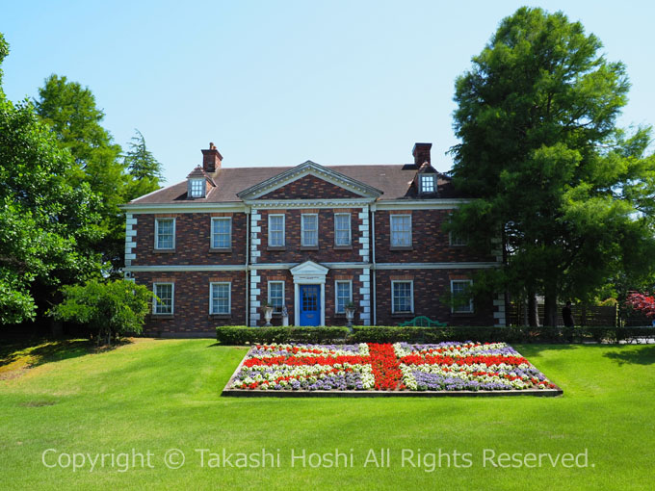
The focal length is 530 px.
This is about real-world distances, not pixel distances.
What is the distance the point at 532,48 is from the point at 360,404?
18554 millimetres

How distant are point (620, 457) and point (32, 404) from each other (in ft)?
47.4

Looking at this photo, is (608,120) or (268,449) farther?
(608,120)

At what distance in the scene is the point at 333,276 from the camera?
2577 cm

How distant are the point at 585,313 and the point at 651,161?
29.8 feet

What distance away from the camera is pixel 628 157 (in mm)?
22688

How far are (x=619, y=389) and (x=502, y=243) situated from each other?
471 inches

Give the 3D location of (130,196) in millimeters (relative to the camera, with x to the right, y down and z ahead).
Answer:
(-12303, -3038, 32969)

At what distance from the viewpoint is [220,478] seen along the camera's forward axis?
26.1 feet

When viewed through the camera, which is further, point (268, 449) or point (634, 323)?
point (634, 323)

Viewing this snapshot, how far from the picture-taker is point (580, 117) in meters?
23.6

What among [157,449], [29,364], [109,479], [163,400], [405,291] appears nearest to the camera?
[109,479]

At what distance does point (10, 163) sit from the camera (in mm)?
20906

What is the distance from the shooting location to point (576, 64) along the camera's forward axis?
23.4 metres

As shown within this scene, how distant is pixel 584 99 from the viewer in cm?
2273

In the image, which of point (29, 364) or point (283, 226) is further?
point (283, 226)

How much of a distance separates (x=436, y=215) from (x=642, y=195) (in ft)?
29.1

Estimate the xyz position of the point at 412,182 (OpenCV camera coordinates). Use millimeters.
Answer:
(4598, -3403, 28469)

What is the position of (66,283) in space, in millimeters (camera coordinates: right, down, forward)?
(-12950, 1891, 26234)

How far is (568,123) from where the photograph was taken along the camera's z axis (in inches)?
947

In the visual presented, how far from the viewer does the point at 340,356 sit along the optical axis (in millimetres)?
18625

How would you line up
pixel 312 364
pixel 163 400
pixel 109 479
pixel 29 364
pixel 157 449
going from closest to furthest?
pixel 109 479 < pixel 157 449 < pixel 163 400 < pixel 312 364 < pixel 29 364

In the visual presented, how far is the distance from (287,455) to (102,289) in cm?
1626
